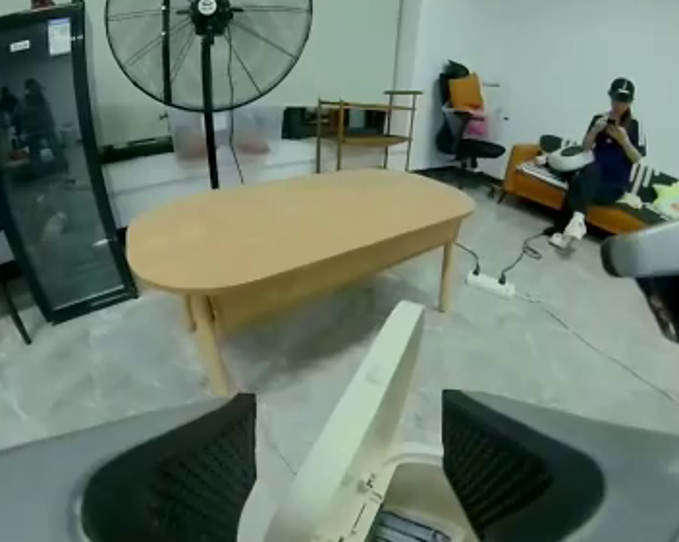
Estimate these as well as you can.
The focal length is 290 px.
Input: Looking at this photo, would you say the spot at (307,85) is nearer to the camera than the spot at (159,134)?
Output: No.
Input: How far away from the viewer does the spot at (407,276) sit?
Output: 1.29 m.
Input: Say whether the spot at (388,469) sits closer to the lens than the spot at (296,99) does.
Output: Yes.
Input: depth from camera for the spot at (483,35)
Output: 2.17 m.
Input: Determine the distance from the spot at (483,35) to the spot at (307,85).
Output: 1.99 m.
Input: depth of the spot at (402,215)
Output: 0.73 m.
Input: Could you tell me how far apart the spot at (388,469) and the spot at (159,134) really are?
Output: 1.80 m.
